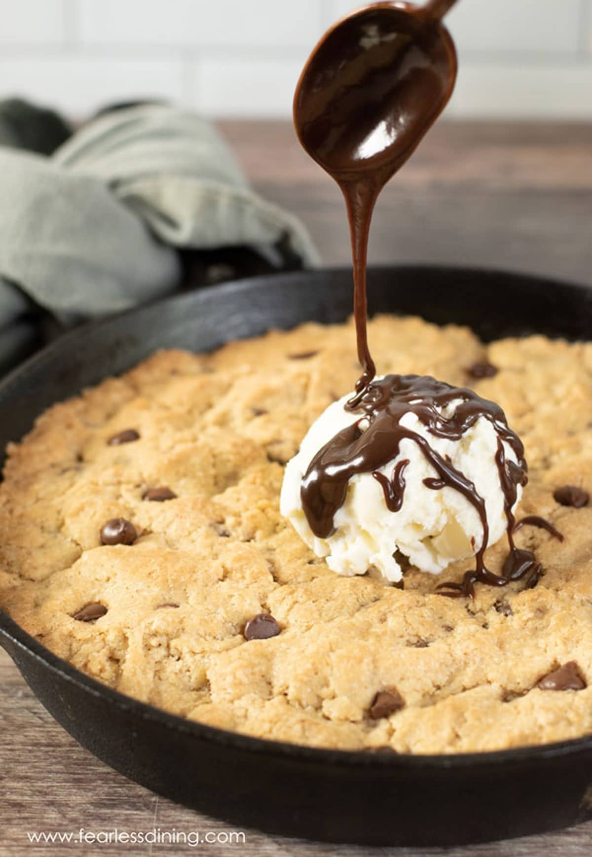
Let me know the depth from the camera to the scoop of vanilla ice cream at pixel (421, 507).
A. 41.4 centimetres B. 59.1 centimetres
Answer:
A. 41.4 centimetres
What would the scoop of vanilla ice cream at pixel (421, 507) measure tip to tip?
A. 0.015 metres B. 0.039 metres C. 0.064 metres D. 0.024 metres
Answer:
C. 0.064 metres
